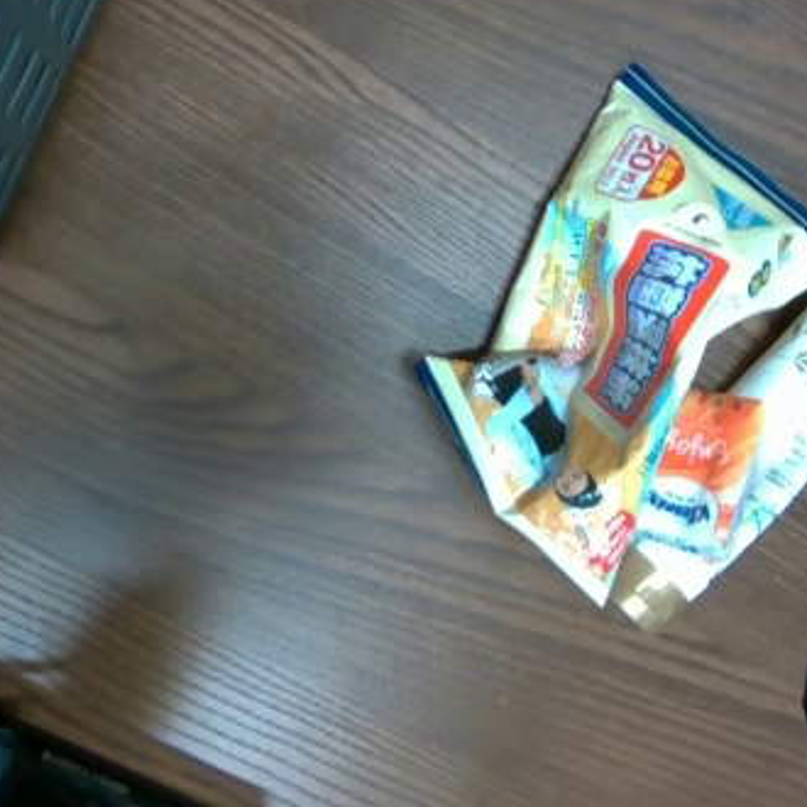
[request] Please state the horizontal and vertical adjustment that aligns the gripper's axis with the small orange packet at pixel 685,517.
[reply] You'd move 5.5 inches right and 5.7 inches down.
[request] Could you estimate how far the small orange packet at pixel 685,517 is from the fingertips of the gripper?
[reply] Estimated at 11.7 inches.
